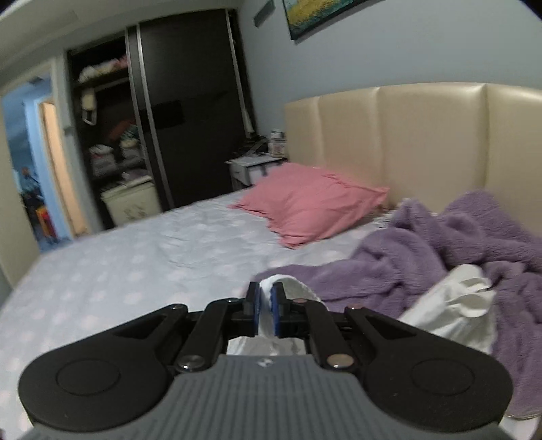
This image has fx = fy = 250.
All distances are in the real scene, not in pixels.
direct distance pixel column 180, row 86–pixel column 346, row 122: 1722 mm
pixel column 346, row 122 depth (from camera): 1065 mm
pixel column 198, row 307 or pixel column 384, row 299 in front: pixel column 384, row 299
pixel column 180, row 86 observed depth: 1992 mm
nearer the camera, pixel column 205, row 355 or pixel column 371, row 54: pixel column 205, row 355
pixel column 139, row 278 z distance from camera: 831 mm
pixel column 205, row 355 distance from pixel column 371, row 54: 1208 mm
